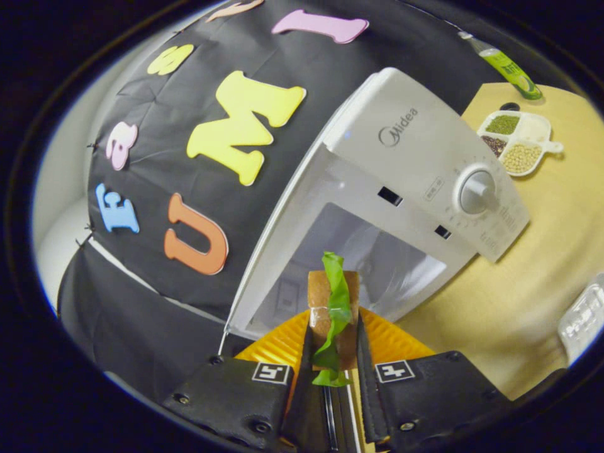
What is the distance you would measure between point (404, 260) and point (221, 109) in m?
0.68

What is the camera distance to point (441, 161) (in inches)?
3.93

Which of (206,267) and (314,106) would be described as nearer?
(314,106)

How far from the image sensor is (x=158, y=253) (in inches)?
30.14

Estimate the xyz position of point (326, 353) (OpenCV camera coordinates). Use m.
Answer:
(0.012, 0.083, 0.094)

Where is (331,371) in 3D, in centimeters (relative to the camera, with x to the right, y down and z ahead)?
(1.4, 9.7, 8.9)

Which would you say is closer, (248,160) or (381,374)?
(381,374)

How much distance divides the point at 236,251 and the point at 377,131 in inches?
26.95

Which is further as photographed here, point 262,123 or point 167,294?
point 167,294

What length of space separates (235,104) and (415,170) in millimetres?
614

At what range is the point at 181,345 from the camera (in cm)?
53.8

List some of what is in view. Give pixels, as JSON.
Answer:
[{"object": "green bottle", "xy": [503, 63]}]

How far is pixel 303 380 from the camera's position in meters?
0.06

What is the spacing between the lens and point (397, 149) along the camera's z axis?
0.333ft

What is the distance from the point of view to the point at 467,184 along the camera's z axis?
0.10 m

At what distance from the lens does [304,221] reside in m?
0.16

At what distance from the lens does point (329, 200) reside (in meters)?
0.15

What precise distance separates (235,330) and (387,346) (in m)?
0.25
